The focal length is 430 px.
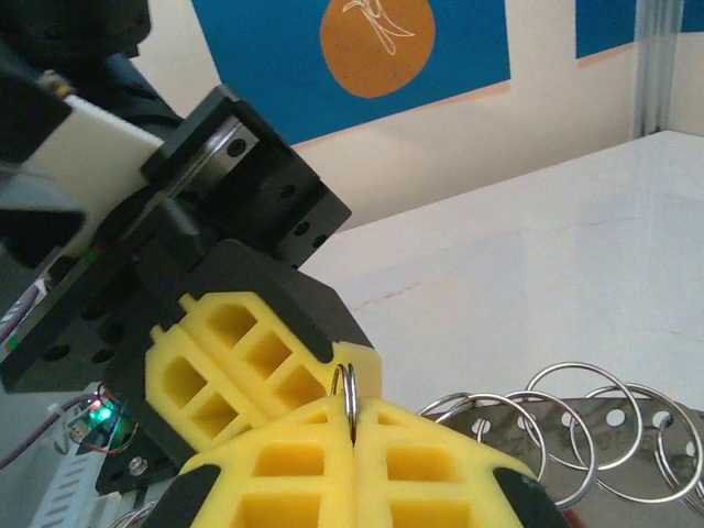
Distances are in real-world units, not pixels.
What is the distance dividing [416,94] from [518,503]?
0.65 m

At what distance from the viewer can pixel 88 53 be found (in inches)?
5.37

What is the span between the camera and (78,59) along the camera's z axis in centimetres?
13.7

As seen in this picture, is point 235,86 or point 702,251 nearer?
point 702,251

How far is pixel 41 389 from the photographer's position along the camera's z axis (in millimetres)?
122

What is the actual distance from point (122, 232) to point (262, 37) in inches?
21.02

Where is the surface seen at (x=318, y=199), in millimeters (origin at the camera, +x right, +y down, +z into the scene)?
(-11, -22, 148)

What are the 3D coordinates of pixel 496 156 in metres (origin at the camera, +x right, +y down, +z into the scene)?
(0.239, -0.175, 0.701)

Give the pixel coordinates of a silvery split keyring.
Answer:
(350,387)

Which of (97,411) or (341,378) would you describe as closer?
(341,378)

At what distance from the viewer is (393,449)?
7.1 centimetres

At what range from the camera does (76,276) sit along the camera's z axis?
0.388 feet

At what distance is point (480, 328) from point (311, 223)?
10.75 inches

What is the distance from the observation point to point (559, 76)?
665 millimetres

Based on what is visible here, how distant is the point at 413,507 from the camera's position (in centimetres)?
5.9

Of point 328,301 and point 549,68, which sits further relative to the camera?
point 549,68

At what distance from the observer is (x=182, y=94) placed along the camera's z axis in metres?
0.57

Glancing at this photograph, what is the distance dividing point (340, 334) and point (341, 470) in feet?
0.17
